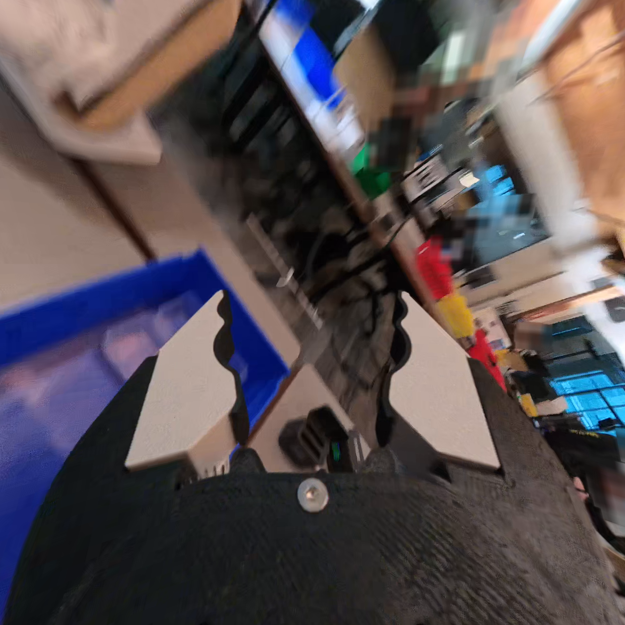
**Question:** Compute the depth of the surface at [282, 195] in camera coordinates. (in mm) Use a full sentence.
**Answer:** Relative to the camera, the surface at [282, 195] sits at a depth of 2168 millimetres.

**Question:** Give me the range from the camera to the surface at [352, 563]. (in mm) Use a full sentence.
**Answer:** Along the camera's viewing axis, the surface at [352, 563] is 42 millimetres out.

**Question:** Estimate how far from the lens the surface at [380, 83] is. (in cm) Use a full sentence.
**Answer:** From the lens, the surface at [380, 83] is about 121.6 centimetres away.

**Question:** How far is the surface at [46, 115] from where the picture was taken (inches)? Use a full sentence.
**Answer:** Looking through the camera, the surface at [46, 115] is about 13.9 inches away.

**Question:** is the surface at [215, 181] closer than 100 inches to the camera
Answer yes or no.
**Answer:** yes

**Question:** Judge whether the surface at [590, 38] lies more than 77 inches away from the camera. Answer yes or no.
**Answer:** yes

